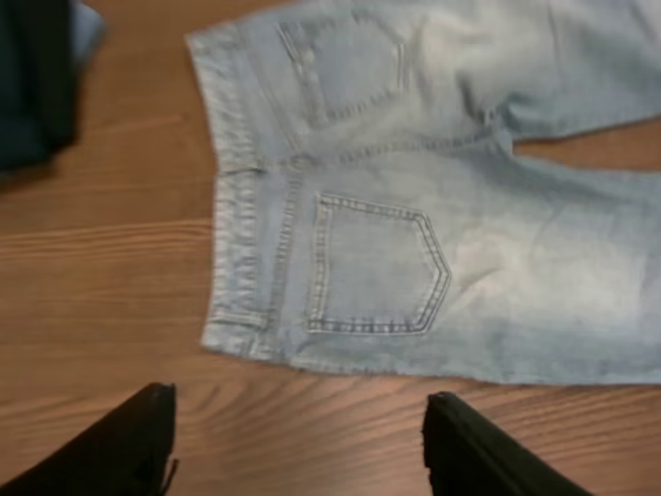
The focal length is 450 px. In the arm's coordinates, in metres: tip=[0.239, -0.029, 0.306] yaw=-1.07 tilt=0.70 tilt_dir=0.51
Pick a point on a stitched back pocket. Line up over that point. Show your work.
Stitched back pocket: at (382, 274)
Going straight down, the gripper lands at: (305, 372)
Error right in the picture ≈ 0.073 m
Error up in the picture ≈ 0.091 m
Picture right, in the arm's axes = (cos(yaw), sin(yaw)) = (cos(-1.07), sin(-1.07)) = (0.480, -0.877)
Picture up, in the arm's axes = (-sin(yaw), cos(yaw)) = (0.877, 0.480)
Move = error right · picture right + error up · picture up = 0.073 · (0.480, -0.877) + 0.091 · (0.877, 0.480) = (0.115, -0.020) m
Goal = tip + move = (0.239, -0.029) + (0.115, -0.020) = (0.354, -0.049) m
Distance to move = √(0.115² + (-0.020)²) = 0.117 m
Lined up already (within 0.02 m)? 0.117 ≥ 0.02, so no
